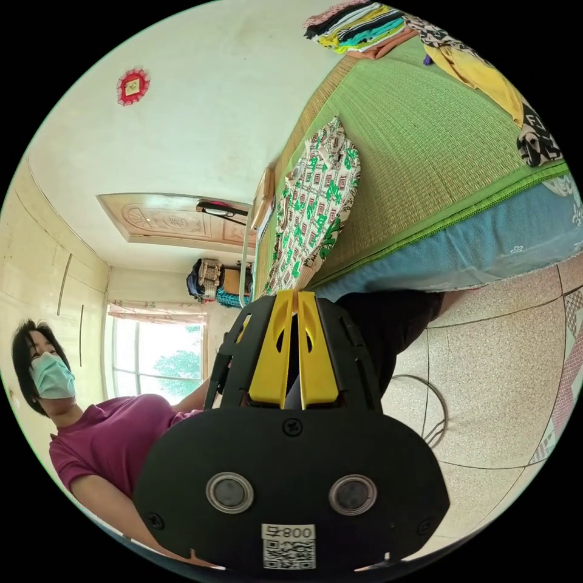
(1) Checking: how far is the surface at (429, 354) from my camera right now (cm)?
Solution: 59 centimeters or so.
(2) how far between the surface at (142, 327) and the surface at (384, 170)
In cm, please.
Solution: 433 centimeters or so.
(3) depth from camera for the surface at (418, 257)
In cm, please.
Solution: Maybe 22 centimeters.
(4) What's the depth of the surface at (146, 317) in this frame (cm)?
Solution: 264 centimeters or so.
